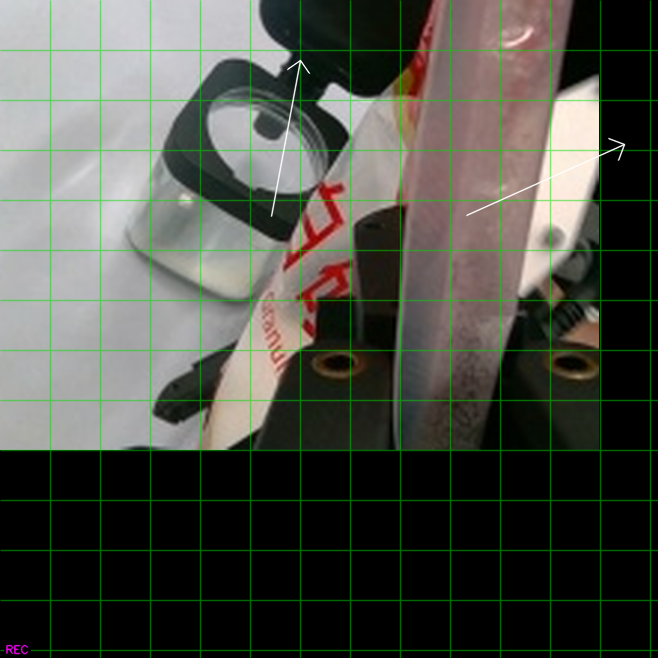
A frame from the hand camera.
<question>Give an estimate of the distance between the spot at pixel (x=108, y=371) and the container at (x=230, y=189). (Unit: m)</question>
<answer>0.10</answer>
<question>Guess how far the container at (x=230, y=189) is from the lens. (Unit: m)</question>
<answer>0.26</answer>
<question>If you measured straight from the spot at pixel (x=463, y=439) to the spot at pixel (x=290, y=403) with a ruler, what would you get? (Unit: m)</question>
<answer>0.02</answer>
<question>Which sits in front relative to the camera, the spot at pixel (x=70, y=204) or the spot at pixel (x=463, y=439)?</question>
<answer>spot at pixel (x=463, y=439)</answer>
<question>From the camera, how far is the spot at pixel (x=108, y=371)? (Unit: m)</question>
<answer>0.29</answer>
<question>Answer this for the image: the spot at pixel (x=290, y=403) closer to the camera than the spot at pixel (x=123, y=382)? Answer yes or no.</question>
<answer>yes</answer>
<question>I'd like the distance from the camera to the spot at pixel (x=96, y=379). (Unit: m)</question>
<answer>0.28</answer>
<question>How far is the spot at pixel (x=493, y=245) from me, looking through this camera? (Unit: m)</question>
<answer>0.07</answer>
